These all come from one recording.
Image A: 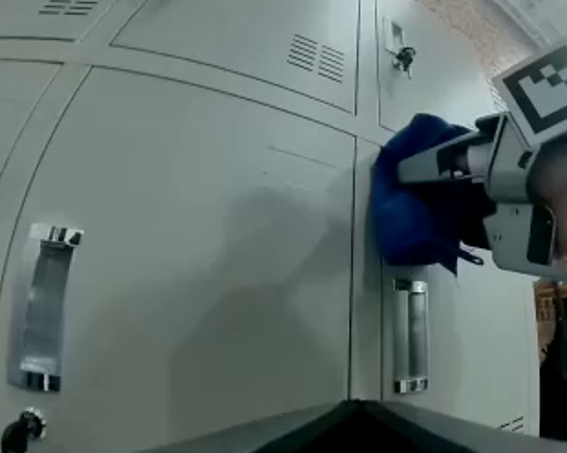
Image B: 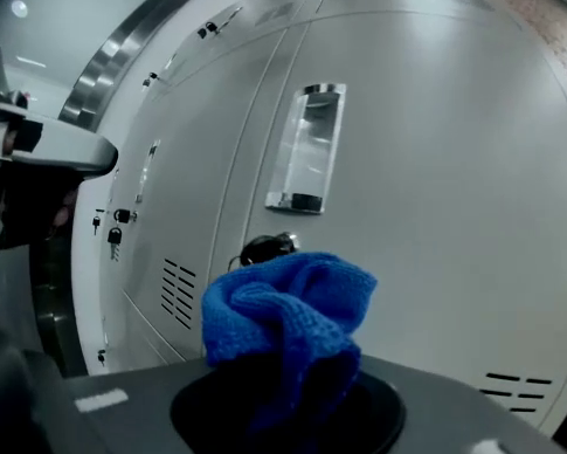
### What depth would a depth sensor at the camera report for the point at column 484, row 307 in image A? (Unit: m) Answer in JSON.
{"answer_m": 0.255}

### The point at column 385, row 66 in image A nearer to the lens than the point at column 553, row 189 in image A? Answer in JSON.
{"answer": false}

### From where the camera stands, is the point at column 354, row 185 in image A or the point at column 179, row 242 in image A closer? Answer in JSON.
{"answer": "point at column 179, row 242 in image A"}

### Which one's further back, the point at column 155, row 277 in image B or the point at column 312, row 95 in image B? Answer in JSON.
{"answer": "point at column 155, row 277 in image B"}

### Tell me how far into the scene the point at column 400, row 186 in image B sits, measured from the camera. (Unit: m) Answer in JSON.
{"answer_m": 0.087}

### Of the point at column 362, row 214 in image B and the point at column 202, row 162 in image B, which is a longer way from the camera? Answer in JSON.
{"answer": "point at column 202, row 162 in image B"}

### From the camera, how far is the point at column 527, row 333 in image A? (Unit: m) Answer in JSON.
{"answer_m": 0.264}

